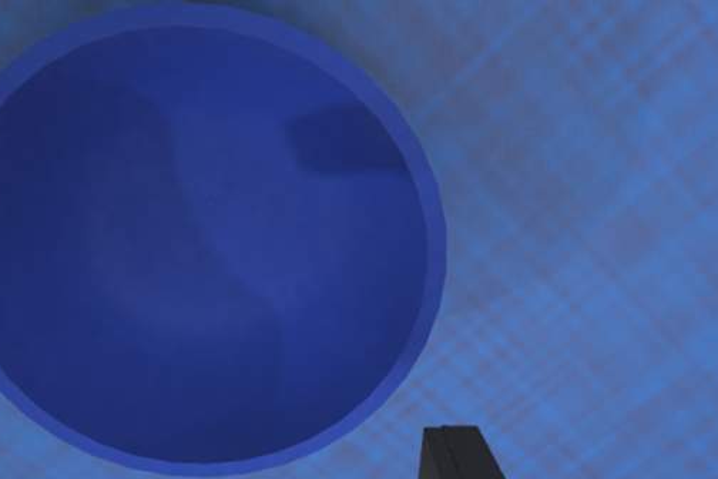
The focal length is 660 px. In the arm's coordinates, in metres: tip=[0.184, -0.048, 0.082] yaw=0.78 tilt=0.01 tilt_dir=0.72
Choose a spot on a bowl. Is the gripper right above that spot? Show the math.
Bowl: at (190, 240)
Spot straight below the gripper: (190, 305)
Offset right in the picture ≈ 0.001 m
Offset up in the picture ≈ 0.013 m
Picture right, in the arm's axes = (cos(yaw), sin(yaw)) = (cos(0.78), sin(0.78)) = (0.711, 0.703)
Picture up, in the arm's axes = (-sin(yaw), cos(yaw)) = (-0.703, 0.711)
Move = offset right × picture right + offset up × picture up = 0.001 × (0.711, 0.703) + 0.013 × (-0.703, 0.711) = (-0.008, 0.010) m
Target = tip + move = (0.184, -0.048) + (-0.008, 0.010) = (0.176, -0.038) m
Length of the move = √((-0.008)² + 0.010²) = 0.013 m
Lined up (within 0.02 m)? 0.013 < 0.02, so yes
